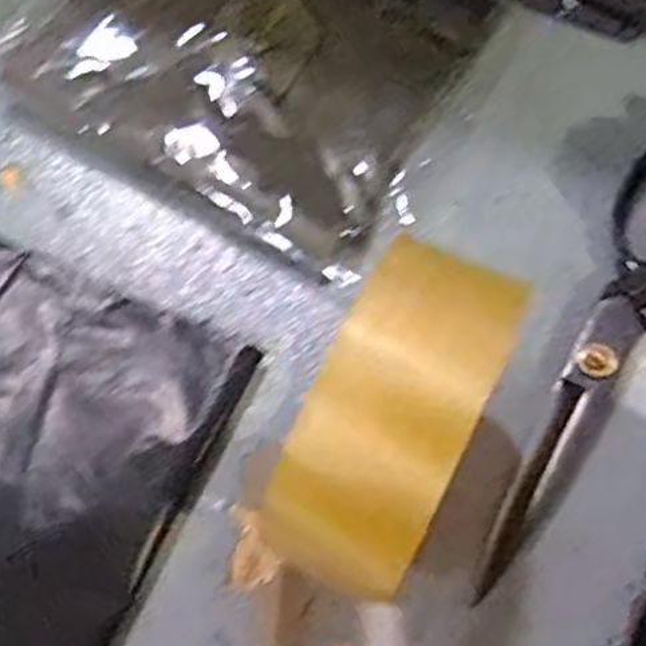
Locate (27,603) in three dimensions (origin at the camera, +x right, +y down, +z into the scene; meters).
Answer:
(-0.119, 0.113, 0.338)

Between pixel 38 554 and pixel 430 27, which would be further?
pixel 430 27

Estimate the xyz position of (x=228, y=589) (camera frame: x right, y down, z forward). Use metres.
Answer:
(-0.040, 0.111, 0.358)

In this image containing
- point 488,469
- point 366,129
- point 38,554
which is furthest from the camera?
point 366,129

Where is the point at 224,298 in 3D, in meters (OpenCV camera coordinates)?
(-0.047, -0.012, 0.401)

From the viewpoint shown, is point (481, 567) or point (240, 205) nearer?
point (481, 567)

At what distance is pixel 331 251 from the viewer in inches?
16.30

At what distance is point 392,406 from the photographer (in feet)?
0.873

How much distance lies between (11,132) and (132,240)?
0.333ft

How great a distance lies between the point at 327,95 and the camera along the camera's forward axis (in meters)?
0.447

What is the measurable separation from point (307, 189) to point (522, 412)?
146mm

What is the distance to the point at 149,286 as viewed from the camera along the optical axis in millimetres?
403

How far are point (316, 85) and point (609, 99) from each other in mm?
155

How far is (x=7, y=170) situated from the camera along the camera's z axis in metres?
0.434

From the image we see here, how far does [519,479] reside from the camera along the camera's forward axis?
1.243 ft

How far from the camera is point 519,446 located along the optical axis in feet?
1.258

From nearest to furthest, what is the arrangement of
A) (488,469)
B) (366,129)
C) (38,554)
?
(38,554)
(488,469)
(366,129)

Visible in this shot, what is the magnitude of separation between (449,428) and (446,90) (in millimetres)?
249

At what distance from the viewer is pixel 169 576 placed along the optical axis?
35.6cm

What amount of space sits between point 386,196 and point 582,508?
0.556 ft

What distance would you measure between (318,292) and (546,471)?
0.127m

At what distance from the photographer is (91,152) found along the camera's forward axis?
43.4cm

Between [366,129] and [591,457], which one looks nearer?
[591,457]
